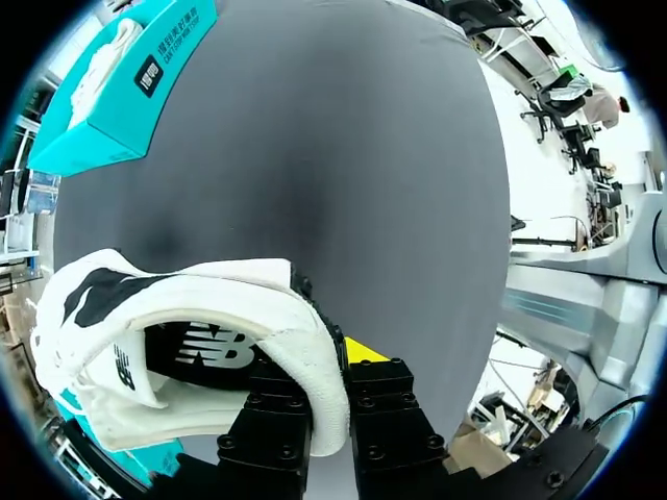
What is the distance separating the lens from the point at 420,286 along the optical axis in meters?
0.303

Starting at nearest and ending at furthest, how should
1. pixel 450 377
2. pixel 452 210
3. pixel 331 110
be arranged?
pixel 331 110 → pixel 452 210 → pixel 450 377

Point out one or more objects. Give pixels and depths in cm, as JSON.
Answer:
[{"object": "shoe", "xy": [210, 313], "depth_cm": 7.0}]

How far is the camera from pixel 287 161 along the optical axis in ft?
0.845

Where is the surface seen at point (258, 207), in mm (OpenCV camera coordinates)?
(-89, -58, 255)

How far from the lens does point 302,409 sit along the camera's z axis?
64 mm

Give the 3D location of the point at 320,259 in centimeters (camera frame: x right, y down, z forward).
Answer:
(-1.4, 0.6, 27.3)

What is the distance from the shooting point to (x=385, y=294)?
0.961 ft

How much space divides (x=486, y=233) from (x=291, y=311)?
1.265 ft

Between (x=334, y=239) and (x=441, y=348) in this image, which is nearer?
(x=334, y=239)

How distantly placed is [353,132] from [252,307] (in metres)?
0.277

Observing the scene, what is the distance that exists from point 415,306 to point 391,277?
0.207ft

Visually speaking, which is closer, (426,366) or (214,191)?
(214,191)

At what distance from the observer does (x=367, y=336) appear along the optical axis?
293mm

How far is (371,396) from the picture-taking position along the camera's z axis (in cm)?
7.1

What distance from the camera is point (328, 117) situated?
263mm

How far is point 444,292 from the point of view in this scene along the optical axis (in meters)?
0.313

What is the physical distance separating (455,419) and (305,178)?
0.603 metres
